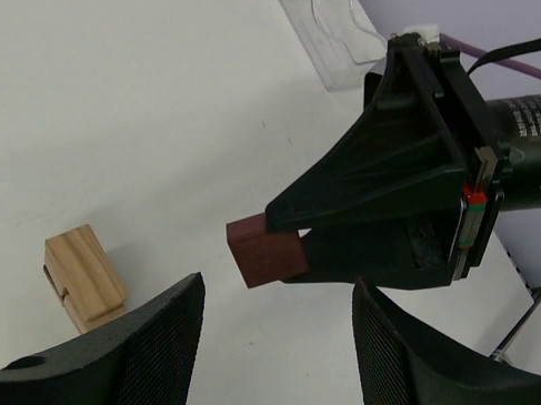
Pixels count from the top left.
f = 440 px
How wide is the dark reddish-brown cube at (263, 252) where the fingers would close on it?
~2.9 cm.
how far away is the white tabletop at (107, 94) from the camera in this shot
~42.7 cm.
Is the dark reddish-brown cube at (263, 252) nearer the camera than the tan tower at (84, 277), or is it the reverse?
The dark reddish-brown cube.
